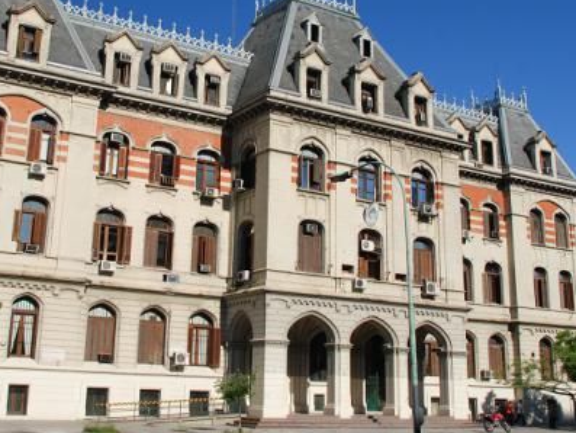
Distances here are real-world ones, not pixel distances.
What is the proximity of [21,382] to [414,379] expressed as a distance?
1647 centimetres

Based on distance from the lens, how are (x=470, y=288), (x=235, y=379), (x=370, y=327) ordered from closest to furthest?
(x=235, y=379)
(x=370, y=327)
(x=470, y=288)

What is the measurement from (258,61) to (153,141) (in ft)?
26.0

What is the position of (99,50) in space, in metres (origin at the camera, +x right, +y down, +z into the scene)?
(-9.18, -8.09, 40.17)

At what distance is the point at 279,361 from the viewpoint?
36392 millimetres

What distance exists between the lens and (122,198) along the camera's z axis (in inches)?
1514

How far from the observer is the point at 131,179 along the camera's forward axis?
3887 centimetres

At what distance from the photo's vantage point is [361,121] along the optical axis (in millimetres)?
41322

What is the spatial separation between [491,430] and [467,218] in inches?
575

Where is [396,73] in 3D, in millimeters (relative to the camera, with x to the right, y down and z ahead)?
(5931, -7808, 45944)

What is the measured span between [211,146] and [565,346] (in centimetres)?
2104

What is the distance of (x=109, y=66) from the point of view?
38.8m

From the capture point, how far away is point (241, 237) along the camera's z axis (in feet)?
133

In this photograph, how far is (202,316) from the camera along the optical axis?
3962 cm

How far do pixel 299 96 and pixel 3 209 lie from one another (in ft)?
48.1

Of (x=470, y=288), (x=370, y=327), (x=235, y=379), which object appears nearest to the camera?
(x=235, y=379)

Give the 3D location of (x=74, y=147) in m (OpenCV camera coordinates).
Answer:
(-9.44, -3.05, 36.59)

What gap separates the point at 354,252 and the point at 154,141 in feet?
35.7

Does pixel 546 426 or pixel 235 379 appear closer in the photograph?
pixel 235 379

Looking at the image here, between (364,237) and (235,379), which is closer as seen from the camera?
(235,379)

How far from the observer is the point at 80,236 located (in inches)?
1417

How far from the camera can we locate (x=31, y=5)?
120ft

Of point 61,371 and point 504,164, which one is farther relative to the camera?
point 504,164
